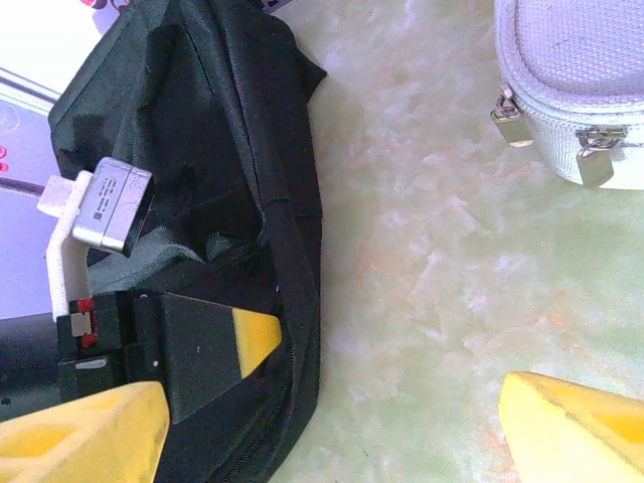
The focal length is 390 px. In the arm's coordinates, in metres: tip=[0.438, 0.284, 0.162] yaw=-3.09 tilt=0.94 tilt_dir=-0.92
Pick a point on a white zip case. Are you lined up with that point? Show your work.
White zip case: pixel (574, 91)
Going straight down, the gripper lands at: (502, 373)
Gap right in the image ≈ 0.060 m
Gap up in the image ≈ 0.086 m
Image right, in the arm's axes = (cos(yaw), sin(yaw)) = (cos(-3.09), sin(-3.09)) = (-0.999, -0.052)
Image up, in the arm's axes = (-sin(yaw), cos(yaw)) = (0.052, -0.999)
Move = gap right × image right + gap up × image up = 0.060 × (-0.999, -0.052) + 0.086 × (0.052, -0.999) = (-0.055, -0.089) m
New position = tip + move = (0.438, 0.284) + (-0.055, -0.089) = (0.383, 0.195) m
Distance to move = √((-0.055)² + (-0.089)²) = 0.105 m
Lined up (within 0.02 m)? 0.105 ≥ 0.02, so no
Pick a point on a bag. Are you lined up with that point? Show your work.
Bag: pixel (202, 121)
Going straight down, the gripper lands at: (502, 373)
Gap right in the image ≈ -0.162 m
Gap up in the image ≈ 0.180 m
Image right, in the arm's axes = (cos(yaw), sin(yaw)) = (cos(-3.09), sin(-3.09)) = (-0.999, -0.052)
Image up, in the arm's axes = (-sin(yaw), cos(yaw)) = (0.052, -0.999)
Move = gap right × image right + gap up × image up = -0.162 × (-0.999, -0.052) + 0.180 × (0.052, -0.999) = (0.171, -0.171) m
New position = tip + move = (0.438, 0.284) + (0.171, -0.171) = (0.609, 0.113) m
Distance to move = √(0.171² + (-0.171)²) = 0.242 m
Lined up (within 0.02 m)? 0.242 ≥ 0.02, so no
